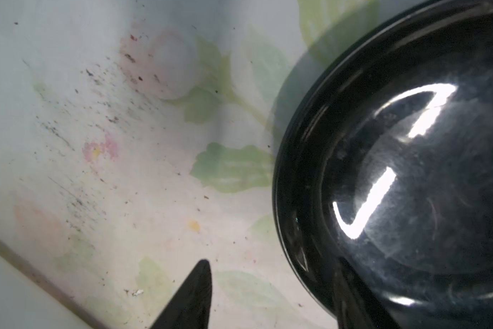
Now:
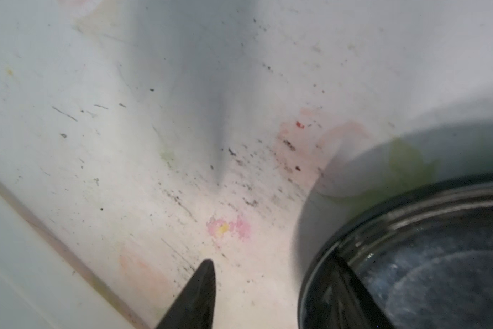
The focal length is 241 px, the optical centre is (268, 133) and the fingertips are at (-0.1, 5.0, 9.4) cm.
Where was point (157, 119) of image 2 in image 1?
[25, 52]
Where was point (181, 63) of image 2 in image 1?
out of view
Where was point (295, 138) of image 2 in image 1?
[132, 50]
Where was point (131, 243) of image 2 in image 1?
[22, 189]
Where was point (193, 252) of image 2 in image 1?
[77, 184]
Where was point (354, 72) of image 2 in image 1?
out of view
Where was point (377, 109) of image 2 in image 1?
[182, 15]
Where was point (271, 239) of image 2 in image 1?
[134, 153]
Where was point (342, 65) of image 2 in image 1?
out of view
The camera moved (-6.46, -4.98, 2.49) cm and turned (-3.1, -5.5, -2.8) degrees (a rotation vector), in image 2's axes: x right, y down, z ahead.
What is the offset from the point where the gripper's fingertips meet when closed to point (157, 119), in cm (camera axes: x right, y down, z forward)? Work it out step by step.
Same point in image 1: (25, 52)
Lens distortion: small
With the camera's turn undone = (25, 52) rotated by (3.1, 5.5, 2.8) degrees = (68, 34)
Disparity in x = 68 - 157 = -89 px
Pixels from centre = 68 - 268 = -200 px
Depth = (focal length * move right - pixels from centre * move ahead) / disparity = (241 * (-6.46) - (-200) * 2.49) / (-89) = (-1556.86 - (-498)) / (-89) = -1058.86 / (-89) = 11.9 cm
Right of the camera = (x - centre x) * depth / focal length = (157 - 268) * 11.9 / 241 = -5.5 cm
Down from the camera = (y - centre y) * depth / focal length = (119 - 133) * 11.9 / 241 = -0.7 cm
Offset = (right, down, depth) - fingertips = (-5.5, -0.7, 11.9) - (-0.1, 5.0, 9.4) = (-5.4, -5.7, 2.5) cm
Between the fingers? no
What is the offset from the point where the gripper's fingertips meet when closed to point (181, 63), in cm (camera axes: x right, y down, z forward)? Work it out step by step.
Same point in image 1: out of view, so can't triangulate
Depth by eye: about 10.4 cm
Right of the camera: about -3.8 cm
Down from the camera: about -2.8 cm
Offset = (right, down, depth) - fingertips = (-3.8, -2.8, 10.4) - (-0.1, 5.0, 9.4) = (-3.7, -7.8, 1.0) cm
Between the fingers? no
